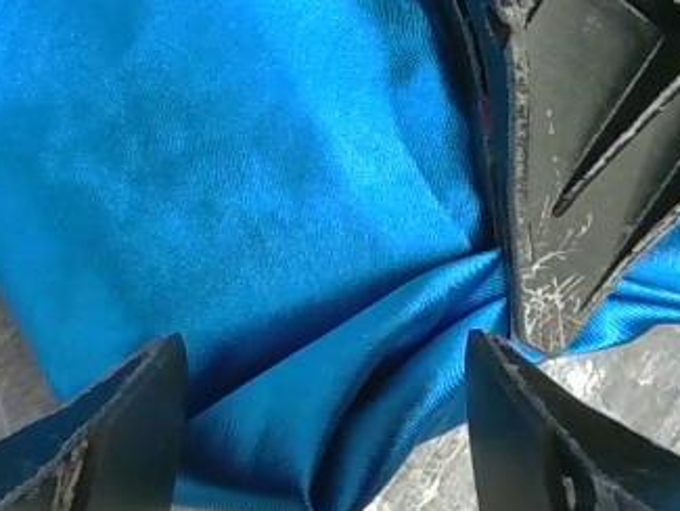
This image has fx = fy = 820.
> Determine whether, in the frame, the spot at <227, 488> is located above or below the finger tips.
In the frame, the spot at <227, 488> is below the finger tips.
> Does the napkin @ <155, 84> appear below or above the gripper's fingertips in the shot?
In the shot, the napkin @ <155, 84> is above the gripper's fingertips.
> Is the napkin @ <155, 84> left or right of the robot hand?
Left, I think.
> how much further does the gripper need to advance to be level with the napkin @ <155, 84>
Roughly 5.7 cm.
